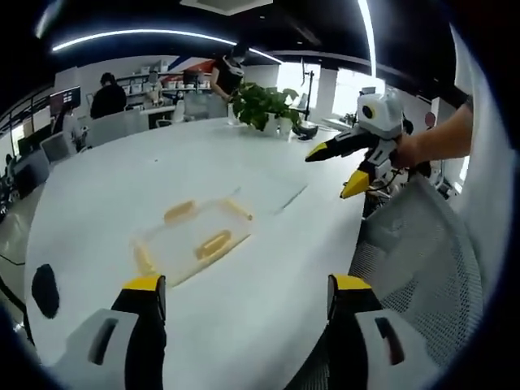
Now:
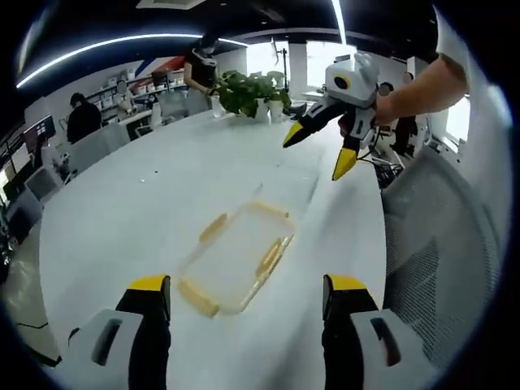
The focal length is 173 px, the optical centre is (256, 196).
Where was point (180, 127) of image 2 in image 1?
[195, 127]
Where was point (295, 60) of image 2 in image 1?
[324, 85]
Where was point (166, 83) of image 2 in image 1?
[195, 83]
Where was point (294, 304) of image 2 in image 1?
[223, 295]
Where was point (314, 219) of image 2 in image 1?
[276, 227]
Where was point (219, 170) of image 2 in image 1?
[210, 169]
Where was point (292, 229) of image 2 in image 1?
[250, 230]
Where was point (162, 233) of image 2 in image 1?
[142, 208]
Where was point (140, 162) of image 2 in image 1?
[147, 149]
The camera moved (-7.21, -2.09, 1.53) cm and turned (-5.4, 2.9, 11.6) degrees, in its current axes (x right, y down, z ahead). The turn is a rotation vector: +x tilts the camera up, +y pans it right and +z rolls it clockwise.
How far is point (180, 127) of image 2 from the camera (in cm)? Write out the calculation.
Match in image 1: (195, 127)
Lens distortion: too large to triangulate
Depth ≈ 86.1 cm
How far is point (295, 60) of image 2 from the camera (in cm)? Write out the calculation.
Match in image 1: (324, 85)
Lens distortion: too large to triangulate
Depth ≈ 393.3 cm
